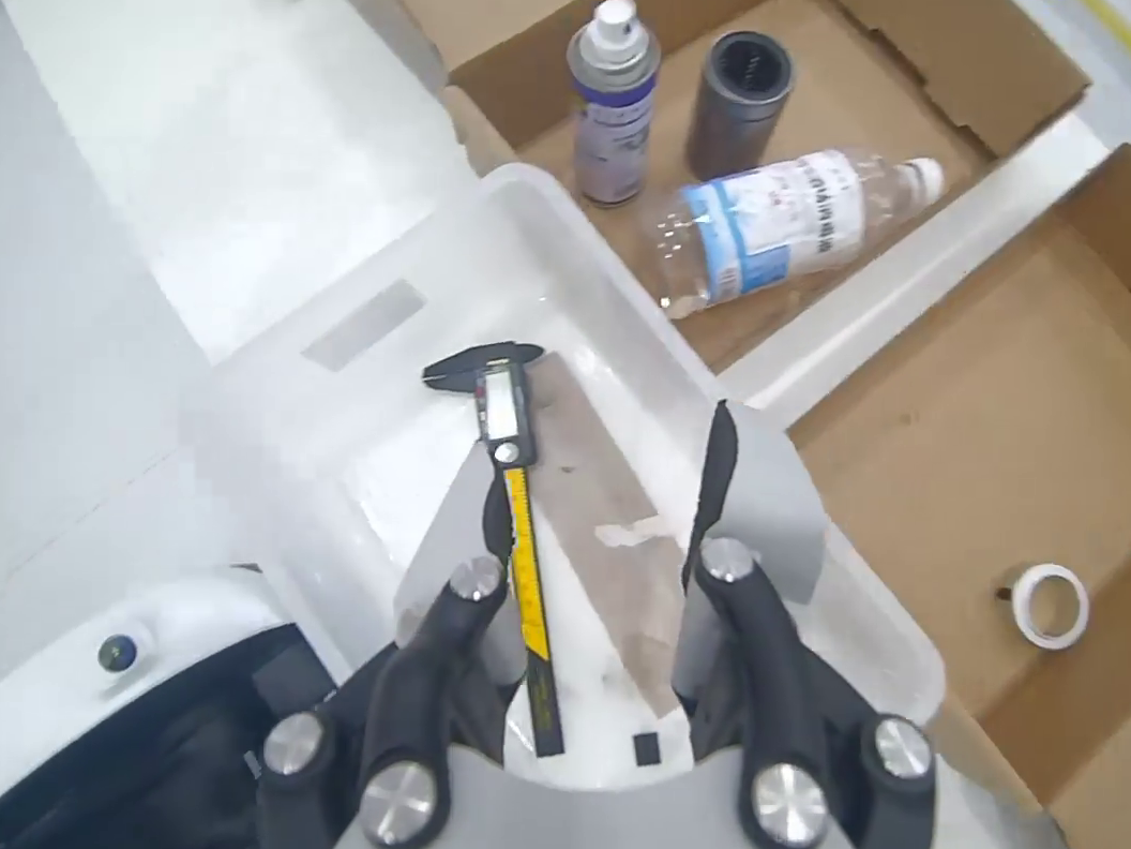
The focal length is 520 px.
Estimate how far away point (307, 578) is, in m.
0.217
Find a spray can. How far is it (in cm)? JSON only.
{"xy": [612, 95], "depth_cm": 24.2}
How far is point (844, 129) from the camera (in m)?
0.341
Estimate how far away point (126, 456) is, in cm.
101.2
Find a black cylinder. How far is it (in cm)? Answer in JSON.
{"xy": [740, 95], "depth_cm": 26.6}
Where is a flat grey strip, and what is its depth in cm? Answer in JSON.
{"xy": [606, 546], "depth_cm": 29.9}
